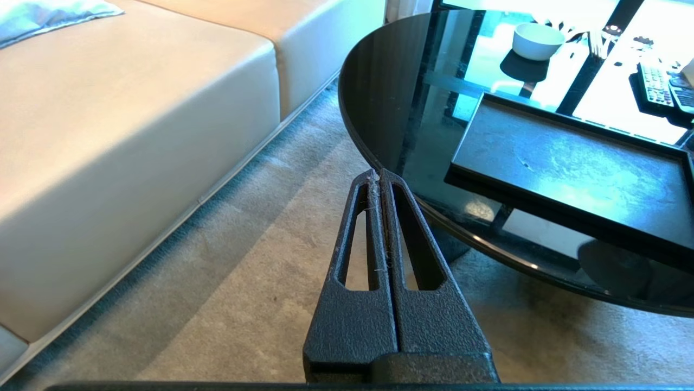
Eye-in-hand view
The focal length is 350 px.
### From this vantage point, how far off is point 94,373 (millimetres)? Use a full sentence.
From the lens, point 94,373 is about 740 mm away.

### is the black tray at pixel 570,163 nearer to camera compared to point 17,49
Yes

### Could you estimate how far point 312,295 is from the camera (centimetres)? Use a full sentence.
The distance between the lens and point 312,295 is 89.2 cm.

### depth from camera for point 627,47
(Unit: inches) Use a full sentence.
The z-distance from the camera to point 627,47 is 36.6 in.

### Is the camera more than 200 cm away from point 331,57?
No

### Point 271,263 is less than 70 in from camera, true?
Yes

